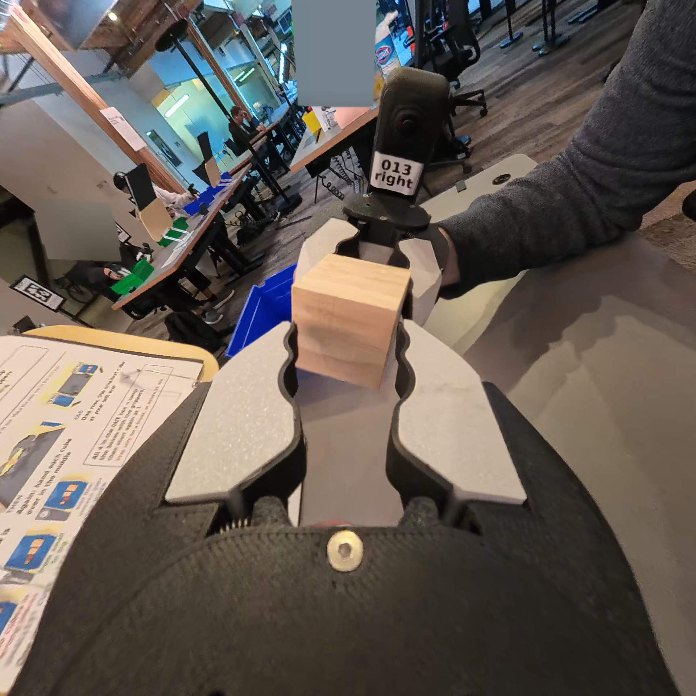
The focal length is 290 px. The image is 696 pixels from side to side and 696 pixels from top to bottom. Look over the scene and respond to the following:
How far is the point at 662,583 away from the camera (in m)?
0.204

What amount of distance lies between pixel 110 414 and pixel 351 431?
0.283m

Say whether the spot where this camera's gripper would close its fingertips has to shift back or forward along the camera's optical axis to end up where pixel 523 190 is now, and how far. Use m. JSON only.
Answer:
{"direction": "forward", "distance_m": 0.187}

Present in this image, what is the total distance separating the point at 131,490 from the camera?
62mm

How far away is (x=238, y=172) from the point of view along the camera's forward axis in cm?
359.9

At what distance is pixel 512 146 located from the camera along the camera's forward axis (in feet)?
6.789

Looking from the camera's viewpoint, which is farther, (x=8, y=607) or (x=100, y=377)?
(x=100, y=377)

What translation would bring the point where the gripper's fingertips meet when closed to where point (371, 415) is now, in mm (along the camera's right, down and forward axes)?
(33, 107, 270)

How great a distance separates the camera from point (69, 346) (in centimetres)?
35.4

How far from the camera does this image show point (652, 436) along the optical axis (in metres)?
0.251

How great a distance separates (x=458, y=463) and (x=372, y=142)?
6.117 ft

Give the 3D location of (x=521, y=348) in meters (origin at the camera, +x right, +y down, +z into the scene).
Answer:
(0.213, 0.001, 0.359)

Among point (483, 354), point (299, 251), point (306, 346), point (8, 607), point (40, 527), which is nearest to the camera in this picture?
point (306, 346)

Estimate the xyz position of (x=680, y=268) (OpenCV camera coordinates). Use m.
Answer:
(0.365, -0.088, 0.321)

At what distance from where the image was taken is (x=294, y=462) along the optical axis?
0.071 m

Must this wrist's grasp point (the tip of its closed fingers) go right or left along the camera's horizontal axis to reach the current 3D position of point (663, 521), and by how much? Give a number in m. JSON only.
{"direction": "right", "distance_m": 0.238}

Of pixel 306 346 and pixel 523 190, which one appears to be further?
pixel 523 190

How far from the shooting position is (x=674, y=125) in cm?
25.6

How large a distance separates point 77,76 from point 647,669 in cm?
522.7

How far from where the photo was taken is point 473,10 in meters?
4.250

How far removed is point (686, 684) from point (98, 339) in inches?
23.61

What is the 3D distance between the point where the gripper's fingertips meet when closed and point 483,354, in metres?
0.296

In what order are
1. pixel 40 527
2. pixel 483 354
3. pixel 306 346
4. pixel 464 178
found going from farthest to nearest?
1. pixel 464 178
2. pixel 483 354
3. pixel 40 527
4. pixel 306 346

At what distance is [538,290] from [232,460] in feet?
1.461

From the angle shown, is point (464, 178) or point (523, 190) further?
point (464, 178)

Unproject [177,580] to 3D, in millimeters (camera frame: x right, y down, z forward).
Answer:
(-27, 36, 45)

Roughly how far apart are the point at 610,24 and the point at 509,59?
0.967 meters
